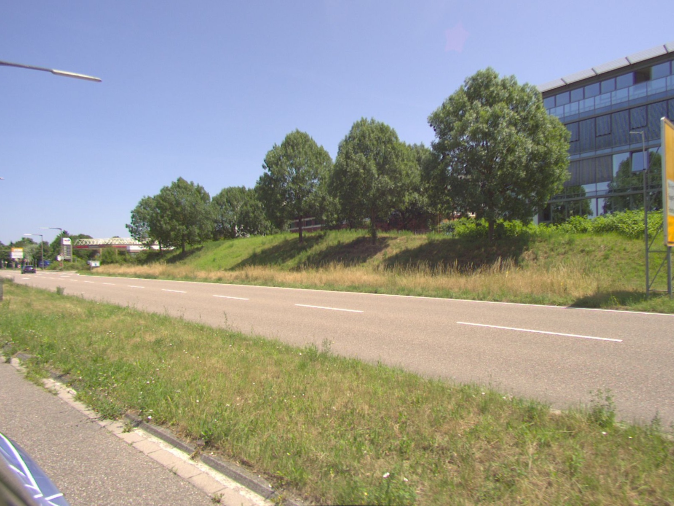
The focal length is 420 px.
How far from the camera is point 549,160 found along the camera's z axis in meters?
21.5

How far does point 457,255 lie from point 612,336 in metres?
18.4

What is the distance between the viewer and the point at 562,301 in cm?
1110

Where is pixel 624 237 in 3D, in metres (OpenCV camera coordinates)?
(14.65, -0.77, 20.88)

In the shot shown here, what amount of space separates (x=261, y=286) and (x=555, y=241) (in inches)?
628

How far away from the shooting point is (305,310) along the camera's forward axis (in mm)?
12323

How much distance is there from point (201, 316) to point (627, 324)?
10.4 metres

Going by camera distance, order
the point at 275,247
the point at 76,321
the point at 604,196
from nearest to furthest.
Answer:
the point at 76,321
the point at 604,196
the point at 275,247

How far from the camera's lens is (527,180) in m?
21.3

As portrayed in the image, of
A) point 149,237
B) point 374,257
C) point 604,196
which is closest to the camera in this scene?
point 374,257

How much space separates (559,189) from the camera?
74.4ft

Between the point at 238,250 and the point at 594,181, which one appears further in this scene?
the point at 238,250

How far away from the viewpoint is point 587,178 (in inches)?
1370

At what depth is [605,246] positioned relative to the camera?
2053 cm

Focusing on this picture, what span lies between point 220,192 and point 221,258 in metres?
27.4

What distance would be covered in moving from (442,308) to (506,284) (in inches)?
151

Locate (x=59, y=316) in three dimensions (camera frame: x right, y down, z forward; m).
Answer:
(-7.21, 1.59, 11.20)

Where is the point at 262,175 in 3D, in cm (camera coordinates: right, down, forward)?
(-658, -670, 3753)

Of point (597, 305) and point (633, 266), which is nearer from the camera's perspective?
point (597, 305)

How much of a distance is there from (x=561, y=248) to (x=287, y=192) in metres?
22.3

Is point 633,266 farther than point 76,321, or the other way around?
point 633,266

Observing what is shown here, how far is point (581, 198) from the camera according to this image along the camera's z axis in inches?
1384

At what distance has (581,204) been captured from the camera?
116ft
